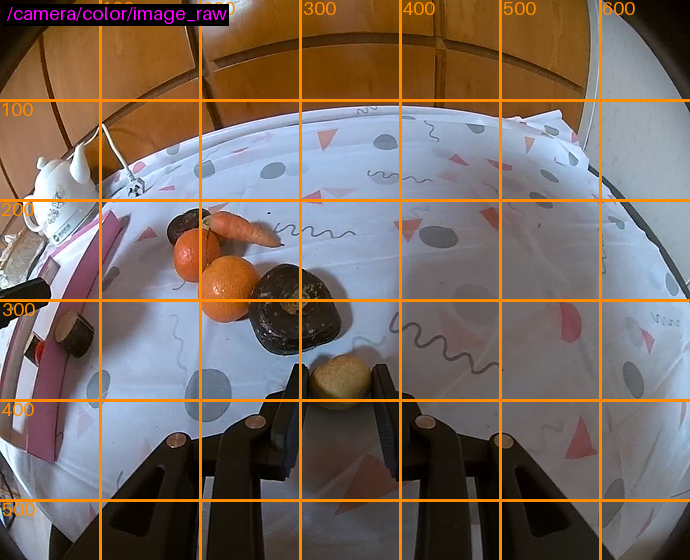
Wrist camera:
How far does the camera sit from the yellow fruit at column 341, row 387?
10.9 cm
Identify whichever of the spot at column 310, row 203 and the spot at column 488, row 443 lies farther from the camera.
the spot at column 310, row 203
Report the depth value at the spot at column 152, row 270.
19.4 cm
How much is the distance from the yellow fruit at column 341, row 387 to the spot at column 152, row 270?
20.1 cm
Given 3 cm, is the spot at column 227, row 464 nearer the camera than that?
no
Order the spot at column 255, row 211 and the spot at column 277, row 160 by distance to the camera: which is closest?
the spot at column 255, row 211
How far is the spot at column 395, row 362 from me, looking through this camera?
13.3 cm
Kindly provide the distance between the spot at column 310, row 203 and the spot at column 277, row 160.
11.3 cm
